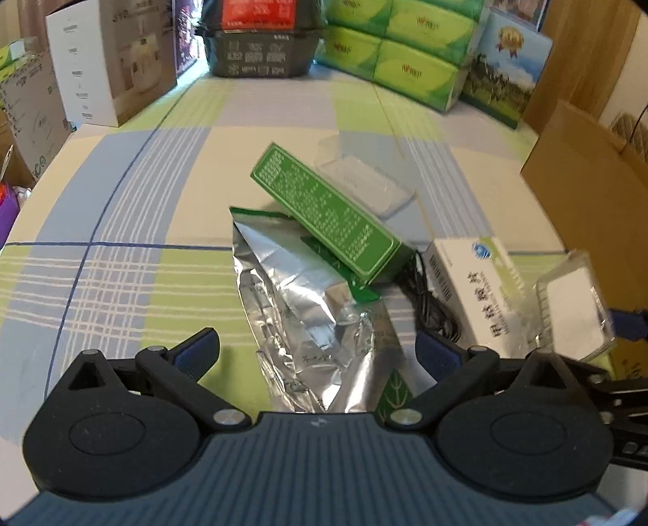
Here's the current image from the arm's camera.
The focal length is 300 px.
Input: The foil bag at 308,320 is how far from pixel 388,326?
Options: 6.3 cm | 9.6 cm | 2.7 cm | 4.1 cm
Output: 4.1 cm
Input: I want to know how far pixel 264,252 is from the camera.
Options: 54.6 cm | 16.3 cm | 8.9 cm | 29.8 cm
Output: 16.3 cm
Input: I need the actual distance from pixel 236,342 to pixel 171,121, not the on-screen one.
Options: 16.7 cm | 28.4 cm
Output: 28.4 cm
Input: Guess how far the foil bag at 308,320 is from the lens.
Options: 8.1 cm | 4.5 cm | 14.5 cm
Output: 14.5 cm
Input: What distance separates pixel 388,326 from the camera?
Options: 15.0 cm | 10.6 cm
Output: 15.0 cm
